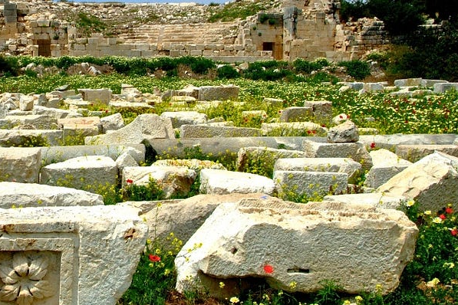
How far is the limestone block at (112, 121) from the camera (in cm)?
1062.5
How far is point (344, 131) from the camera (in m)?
8.398
